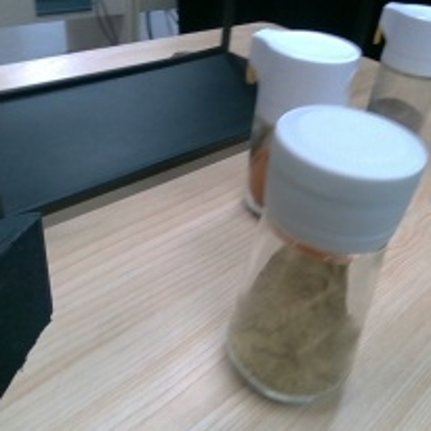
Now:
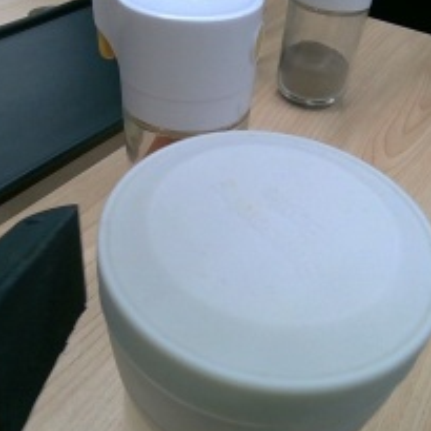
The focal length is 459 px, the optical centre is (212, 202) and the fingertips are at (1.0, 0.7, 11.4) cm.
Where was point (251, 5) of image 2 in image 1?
[352, 56]
